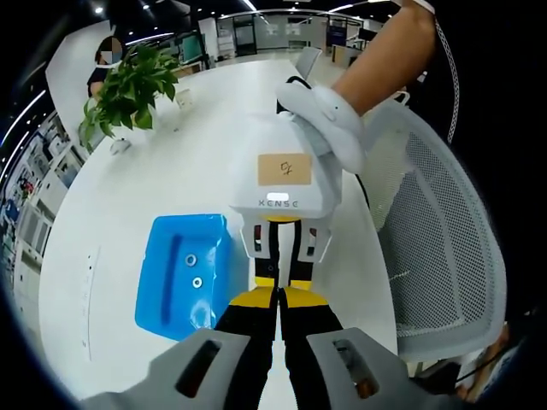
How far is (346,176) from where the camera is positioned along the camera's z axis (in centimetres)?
33.3

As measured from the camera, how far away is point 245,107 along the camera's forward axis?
541mm

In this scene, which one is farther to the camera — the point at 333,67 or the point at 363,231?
the point at 333,67

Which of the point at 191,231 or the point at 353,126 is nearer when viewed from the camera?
the point at 353,126

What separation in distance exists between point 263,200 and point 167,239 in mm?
240

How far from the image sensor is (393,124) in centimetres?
26.8

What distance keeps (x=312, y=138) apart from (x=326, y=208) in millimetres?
37

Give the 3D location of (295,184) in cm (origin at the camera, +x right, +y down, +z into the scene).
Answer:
(0.8, -1.0, 8.6)

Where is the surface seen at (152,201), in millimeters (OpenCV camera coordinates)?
(-268, -11, 321)

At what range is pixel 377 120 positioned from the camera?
0.963ft

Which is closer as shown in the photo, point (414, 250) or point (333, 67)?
point (414, 250)

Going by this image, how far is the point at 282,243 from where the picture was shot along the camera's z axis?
0.261 metres

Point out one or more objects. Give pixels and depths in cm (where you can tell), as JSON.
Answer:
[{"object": "mesh office chair", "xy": [444, 248]}, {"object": "container", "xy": [181, 273], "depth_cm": 23.2}]

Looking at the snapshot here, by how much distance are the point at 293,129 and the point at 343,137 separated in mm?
25

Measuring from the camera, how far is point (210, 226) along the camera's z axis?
0.242 meters

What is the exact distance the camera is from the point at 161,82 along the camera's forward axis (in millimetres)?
339

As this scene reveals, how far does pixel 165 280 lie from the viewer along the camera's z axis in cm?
22.0

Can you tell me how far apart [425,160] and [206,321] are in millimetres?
413
